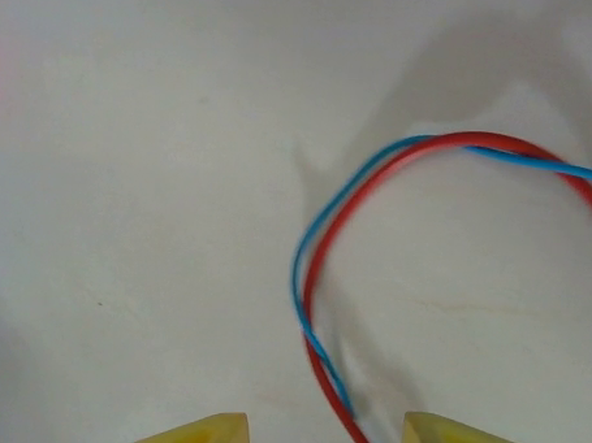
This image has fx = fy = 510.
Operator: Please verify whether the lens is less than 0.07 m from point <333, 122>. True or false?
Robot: False
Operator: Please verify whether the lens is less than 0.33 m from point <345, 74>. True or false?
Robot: True
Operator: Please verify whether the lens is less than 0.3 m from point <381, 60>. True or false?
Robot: True
